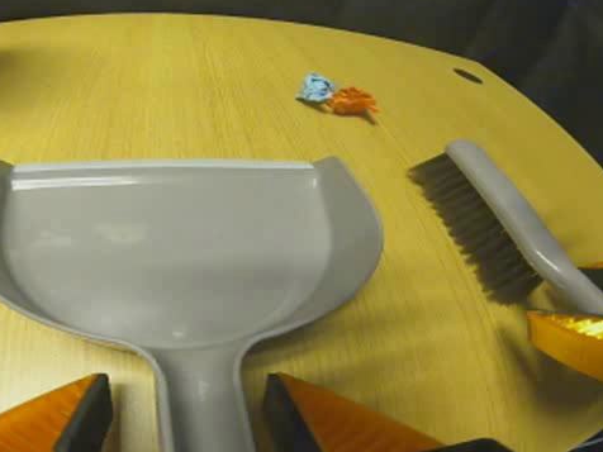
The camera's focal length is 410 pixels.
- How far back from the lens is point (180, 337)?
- Approximately 157 mm.
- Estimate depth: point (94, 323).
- Approximately 149 mm.
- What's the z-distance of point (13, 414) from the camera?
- Approximately 82 mm.
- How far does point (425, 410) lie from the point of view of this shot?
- Approximately 163 mm.
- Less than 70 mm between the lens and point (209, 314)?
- No.
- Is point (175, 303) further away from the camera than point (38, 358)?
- Yes.
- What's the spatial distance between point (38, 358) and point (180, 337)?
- Approximately 62 mm.
